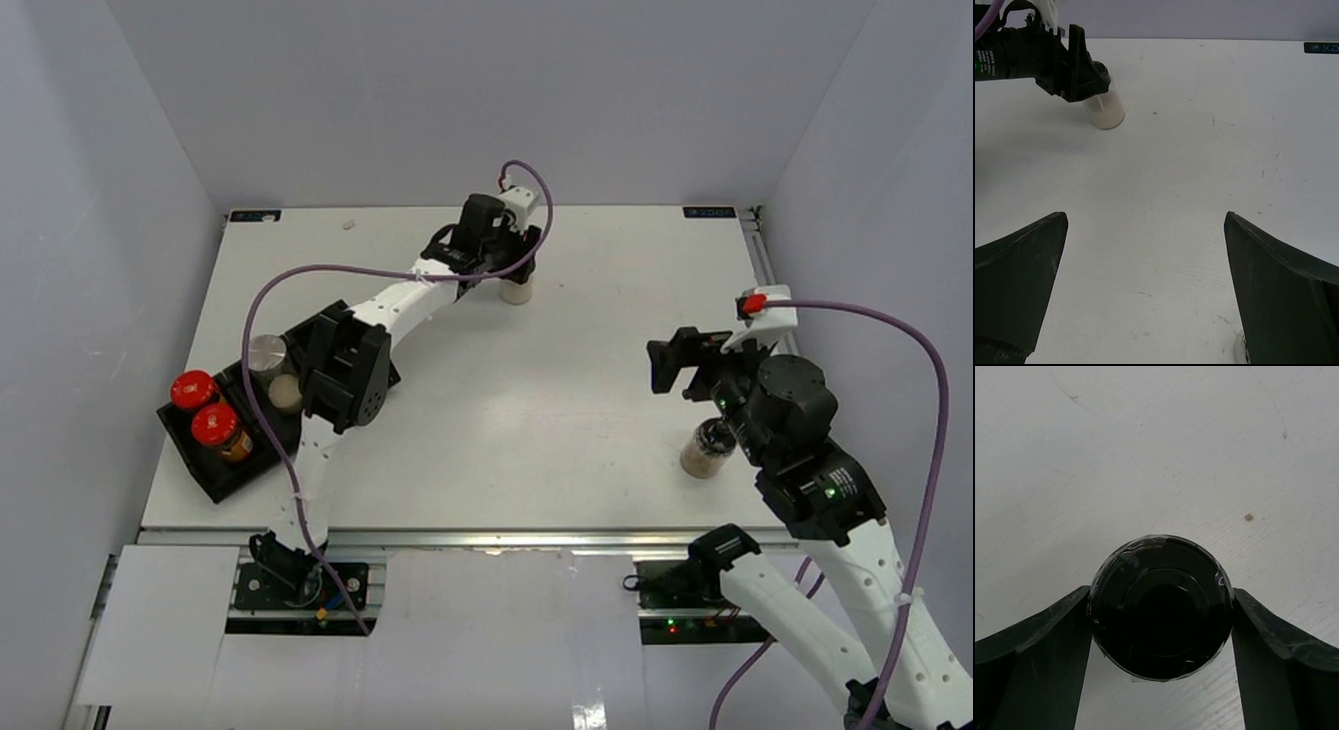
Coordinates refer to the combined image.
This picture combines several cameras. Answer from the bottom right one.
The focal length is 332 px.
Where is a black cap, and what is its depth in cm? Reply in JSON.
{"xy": [1160, 616], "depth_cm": 12.3}
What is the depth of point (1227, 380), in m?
0.263
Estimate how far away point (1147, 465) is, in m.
0.249
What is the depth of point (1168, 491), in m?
0.247
